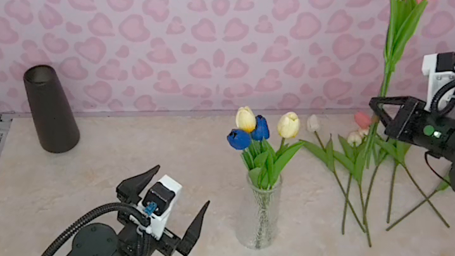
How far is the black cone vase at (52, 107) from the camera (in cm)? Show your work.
Opposite edges: (39, 62), (64, 152)
Physical size ≈ 22.2 cm
Size in the image = √((64 − 39)² + (152 − 62)²) = 93 px
Focal length ≈ 470 px
Depth = focal length × physical size / size in the image = 470 × 22.2 / 93 = 112.2 cm
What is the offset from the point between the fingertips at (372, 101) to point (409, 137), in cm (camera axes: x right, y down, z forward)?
2.8, 6.4, -7.9
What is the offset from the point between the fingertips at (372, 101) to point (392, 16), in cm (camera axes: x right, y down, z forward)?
1.7, -13.2, -4.3
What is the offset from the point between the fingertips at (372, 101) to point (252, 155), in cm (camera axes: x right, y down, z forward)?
-20.2, 9.3, 2.7
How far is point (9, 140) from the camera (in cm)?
118.1
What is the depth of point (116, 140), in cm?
117.3
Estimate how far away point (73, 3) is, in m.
1.020
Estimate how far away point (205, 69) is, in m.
1.163
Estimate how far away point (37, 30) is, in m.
1.067
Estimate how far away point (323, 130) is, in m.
1.184
